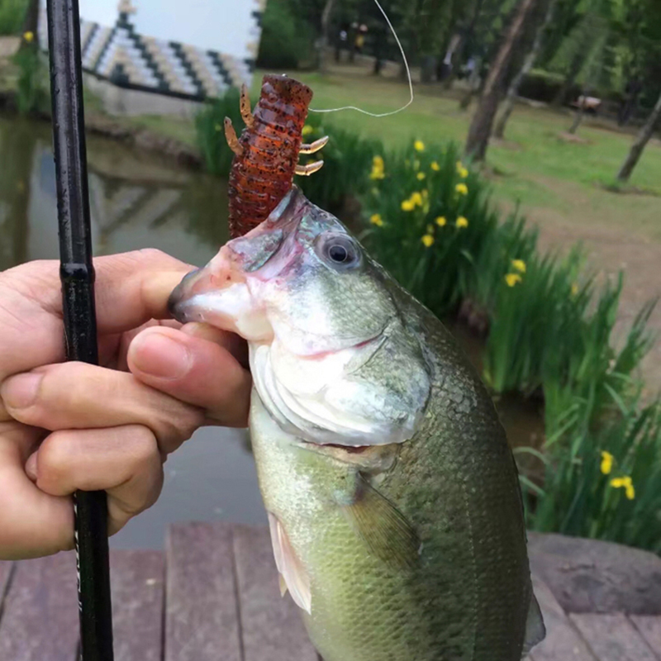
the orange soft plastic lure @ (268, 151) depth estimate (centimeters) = 32.1
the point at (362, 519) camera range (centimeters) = 35.2
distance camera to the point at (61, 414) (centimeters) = 35.3
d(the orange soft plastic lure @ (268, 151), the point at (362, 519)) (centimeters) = 11.9
